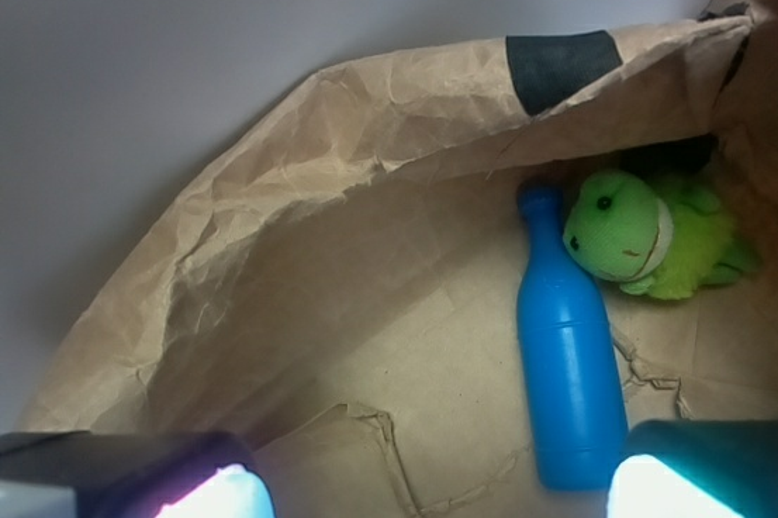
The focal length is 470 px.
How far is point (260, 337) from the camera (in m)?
0.166
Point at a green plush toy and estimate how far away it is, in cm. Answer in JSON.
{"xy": [664, 241], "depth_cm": 14.6}
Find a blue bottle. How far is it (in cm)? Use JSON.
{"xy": [577, 407], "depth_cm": 15.5}
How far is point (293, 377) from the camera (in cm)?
18.3
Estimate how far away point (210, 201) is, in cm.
10.5
